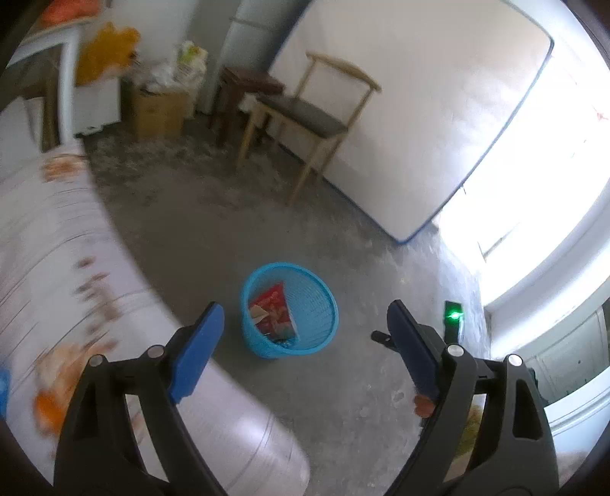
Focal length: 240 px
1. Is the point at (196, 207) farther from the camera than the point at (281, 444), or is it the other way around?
The point at (196, 207)
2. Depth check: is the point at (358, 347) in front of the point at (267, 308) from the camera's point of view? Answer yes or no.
No
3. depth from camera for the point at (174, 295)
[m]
About 0.638 m
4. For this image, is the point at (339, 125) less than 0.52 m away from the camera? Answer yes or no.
No
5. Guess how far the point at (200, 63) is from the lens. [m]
About 1.043 m
